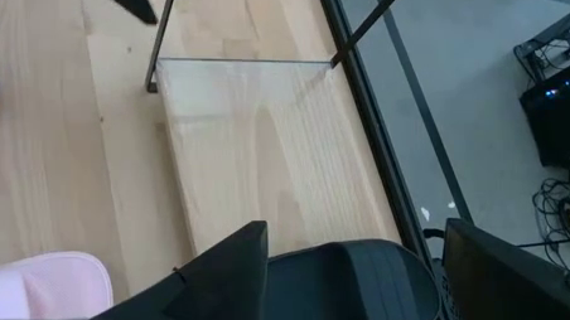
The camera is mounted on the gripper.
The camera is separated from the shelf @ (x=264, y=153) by 40.2 centimetres.
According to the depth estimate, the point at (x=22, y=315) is 27.0 centimetres from the camera.
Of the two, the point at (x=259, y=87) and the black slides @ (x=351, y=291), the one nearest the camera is the black slides @ (x=351, y=291).
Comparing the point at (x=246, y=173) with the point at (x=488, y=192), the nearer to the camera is the point at (x=246, y=173).
